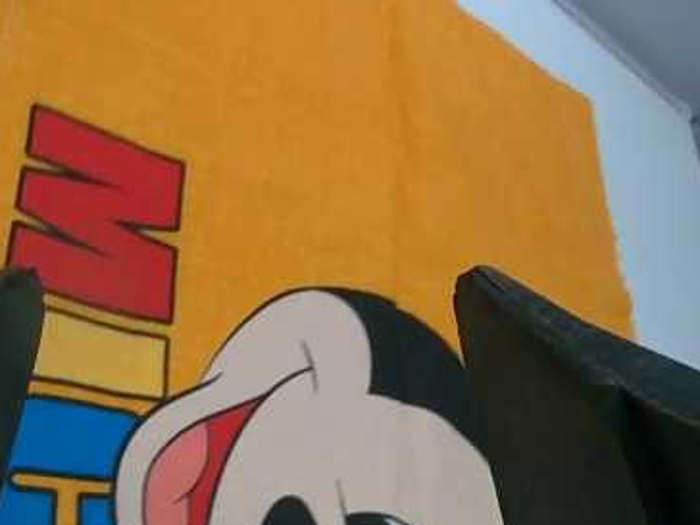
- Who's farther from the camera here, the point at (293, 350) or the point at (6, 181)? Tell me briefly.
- My answer is the point at (293, 350).
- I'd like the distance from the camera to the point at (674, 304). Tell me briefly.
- 709 mm, roughly.
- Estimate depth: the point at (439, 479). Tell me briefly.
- Its depth is about 407 mm.
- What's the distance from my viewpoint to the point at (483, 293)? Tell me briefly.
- Looks like 138 mm.
